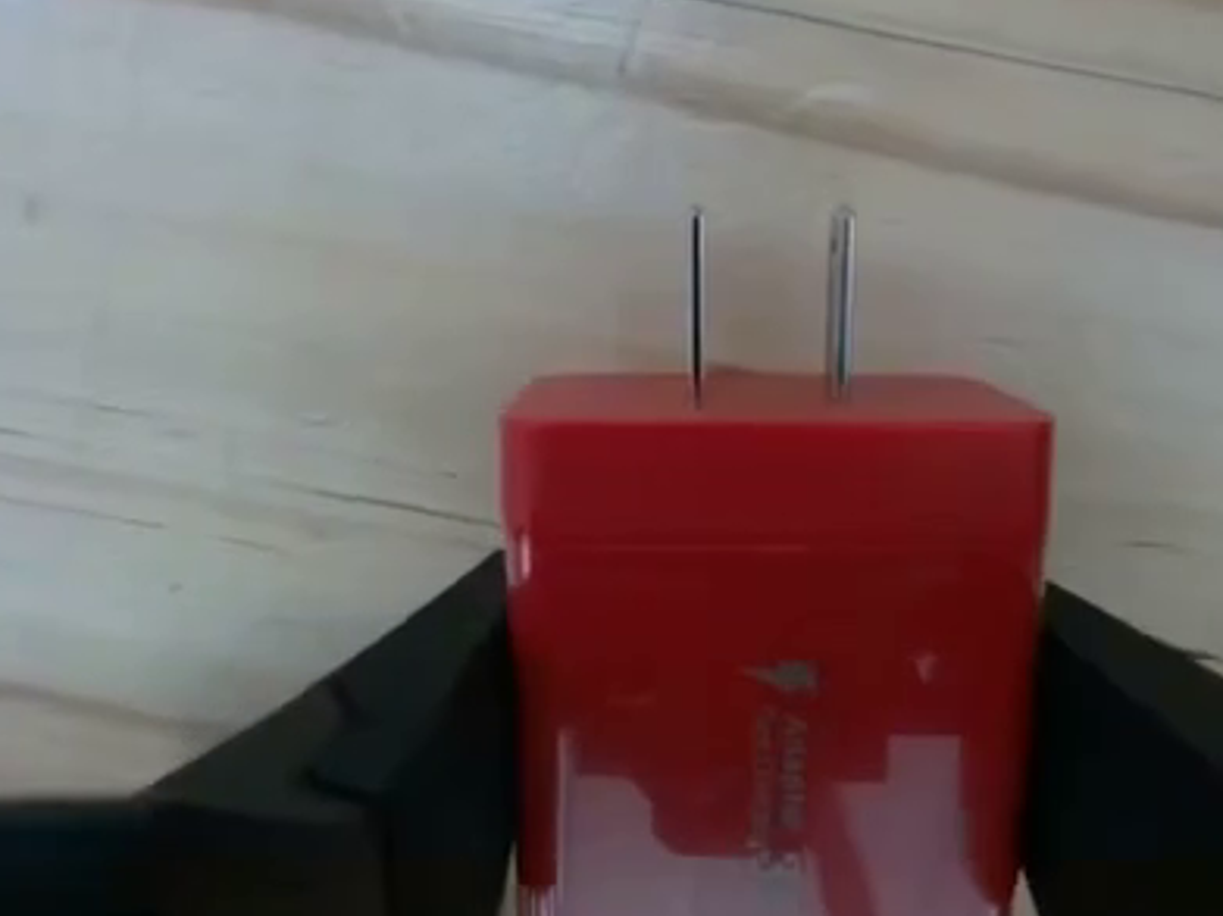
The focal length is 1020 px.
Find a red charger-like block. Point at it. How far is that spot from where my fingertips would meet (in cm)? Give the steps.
Where the fingertips would meet: pixel (756, 599), depth: about 10.9 cm
Red charger-like block: pixel (774, 645), depth: about 8.3 cm
Forward = object depth - fingertip depth = 8.3 - 10.9 = -2.6 cm
Right of the fingertips: about -0.1 cm
Down from the fingertips: about -0.1 cm
Distance = sqrt(forward^2 + right^2 + down^2) = sqrt((-2.6)^2 + (-0.1)^2 + (-0.1)^2) = 2.6 cm
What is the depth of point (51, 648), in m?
0.114
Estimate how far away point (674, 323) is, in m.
0.106
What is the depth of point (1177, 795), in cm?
6.8
